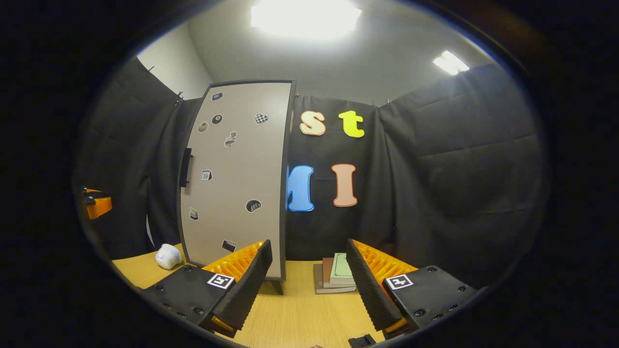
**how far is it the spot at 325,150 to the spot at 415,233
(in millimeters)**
835

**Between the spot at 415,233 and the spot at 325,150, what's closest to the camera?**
spot at 415,233

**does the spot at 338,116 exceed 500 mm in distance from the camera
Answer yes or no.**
Yes.

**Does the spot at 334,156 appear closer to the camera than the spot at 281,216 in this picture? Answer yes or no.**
No.

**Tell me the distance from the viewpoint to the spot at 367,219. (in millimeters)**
912

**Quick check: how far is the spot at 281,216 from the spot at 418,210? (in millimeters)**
744

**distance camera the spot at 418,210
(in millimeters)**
698

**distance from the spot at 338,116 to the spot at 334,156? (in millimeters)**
373

